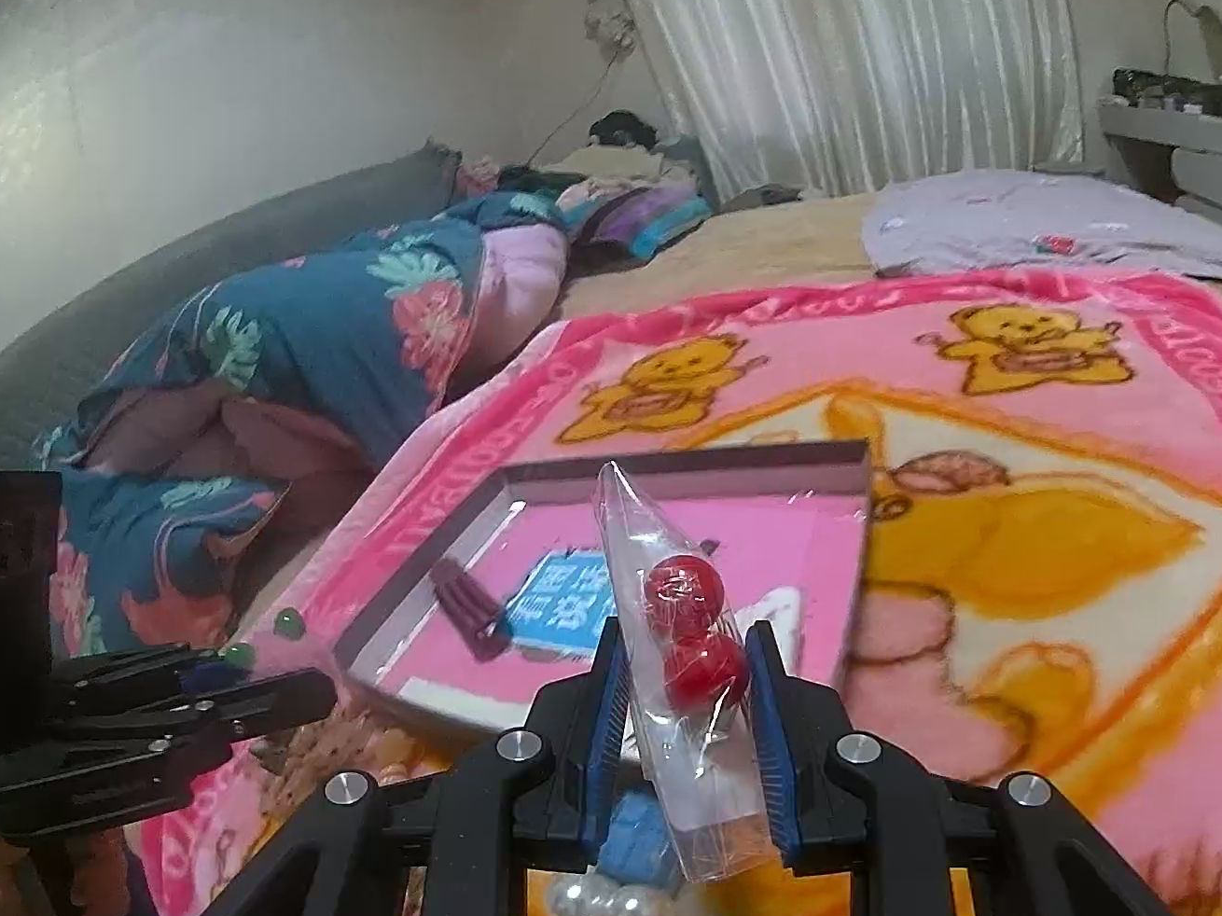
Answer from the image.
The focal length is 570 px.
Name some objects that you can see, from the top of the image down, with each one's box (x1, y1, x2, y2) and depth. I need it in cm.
1. pink open box: [336, 443, 870, 730]; 35.5 cm
2. blue card: [506, 550, 615, 657]; 34.2 cm
3. purple hair clip: [430, 557, 511, 662]; 34.1 cm

